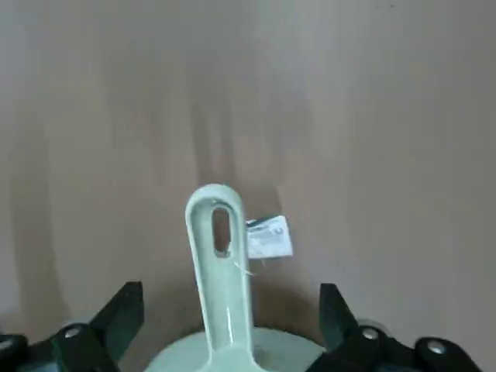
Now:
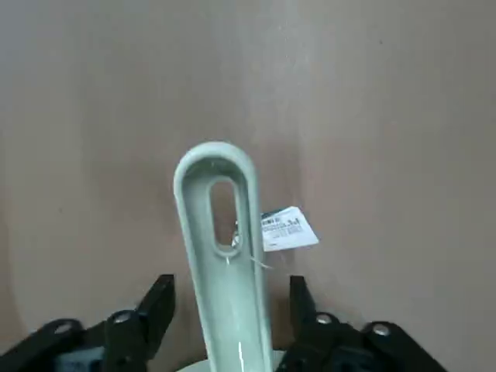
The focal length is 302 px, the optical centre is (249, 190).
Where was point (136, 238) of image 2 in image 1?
[152, 238]
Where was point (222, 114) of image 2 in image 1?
[225, 141]
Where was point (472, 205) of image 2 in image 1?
[429, 225]
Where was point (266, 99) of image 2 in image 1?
[261, 130]
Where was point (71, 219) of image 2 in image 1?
[101, 220]
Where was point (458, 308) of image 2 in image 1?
[411, 306]
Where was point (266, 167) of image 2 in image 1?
[259, 186]
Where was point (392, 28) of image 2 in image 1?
[371, 74]
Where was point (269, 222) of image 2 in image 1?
[259, 229]
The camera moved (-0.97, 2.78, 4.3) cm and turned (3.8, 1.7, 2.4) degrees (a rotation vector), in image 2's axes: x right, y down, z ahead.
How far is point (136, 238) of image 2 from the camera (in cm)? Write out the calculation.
Same point in image 1: (152, 238)
Lens distortion: small
With the camera's turn undone = (152, 238) rotated by (-3.8, -1.7, -2.4) degrees = (143, 264)
Shift in y = 264 − 238 = 26 px
Pixels from centre = 264 − 190 = 74 px
Depth = (focal length × move down − pixels from centre × move ahead) / shift = (302 × 2.78 − 74 × 4.3) / 26 = (839.56 − 318.2) / 26 = 521.36 / 26 = 20.1 cm
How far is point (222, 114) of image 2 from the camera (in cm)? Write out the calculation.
Same point in image 1: (225, 141)
Lens distortion: small
With the camera's turn undone = (225, 141) rotated by (-3.8, -1.7, -2.4) degrees = (215, 162)
Shift in y = 162 − 114 = 48 px
Pixels from centre = 162 − 190 = -28 px
Depth = (focal length × move down − pixels from centre × move ahead) / shift = (302 × 2.78 − (-28) × 4.3) / 48 = (839.56 − (-120.4)) / 48 = 959.96 / 48 = 20.0 cm
